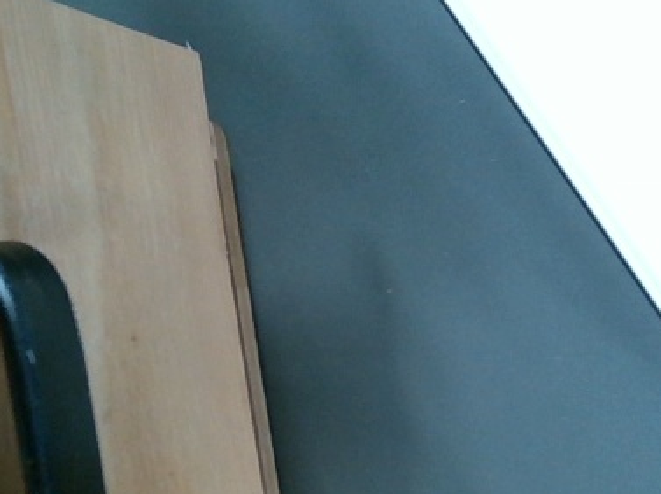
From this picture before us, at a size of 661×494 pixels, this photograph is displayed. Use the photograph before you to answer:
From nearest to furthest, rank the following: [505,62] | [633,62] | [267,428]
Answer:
[633,62] < [505,62] < [267,428]

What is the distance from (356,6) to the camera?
37.8cm

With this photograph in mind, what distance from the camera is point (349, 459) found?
0.39m

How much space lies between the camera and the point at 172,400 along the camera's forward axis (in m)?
0.18

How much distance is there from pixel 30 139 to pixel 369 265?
0.794 ft

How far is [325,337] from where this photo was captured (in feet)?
1.30

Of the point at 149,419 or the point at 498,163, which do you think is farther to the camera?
the point at 498,163

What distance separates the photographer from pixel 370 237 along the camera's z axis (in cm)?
38.1

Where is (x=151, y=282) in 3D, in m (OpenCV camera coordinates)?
(-0.049, 0.010, 0.187)

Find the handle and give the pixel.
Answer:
(60,433)

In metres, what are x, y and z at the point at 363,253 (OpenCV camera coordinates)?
(0.019, 0.004, 0.383)

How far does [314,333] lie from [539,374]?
130 millimetres

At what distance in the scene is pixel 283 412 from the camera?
0.41 metres

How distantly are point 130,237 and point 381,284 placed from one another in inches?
8.42

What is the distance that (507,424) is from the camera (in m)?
0.35

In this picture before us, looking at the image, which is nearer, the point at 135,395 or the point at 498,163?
the point at 135,395

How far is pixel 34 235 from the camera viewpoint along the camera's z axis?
0.16m

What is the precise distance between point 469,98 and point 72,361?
0.28 meters
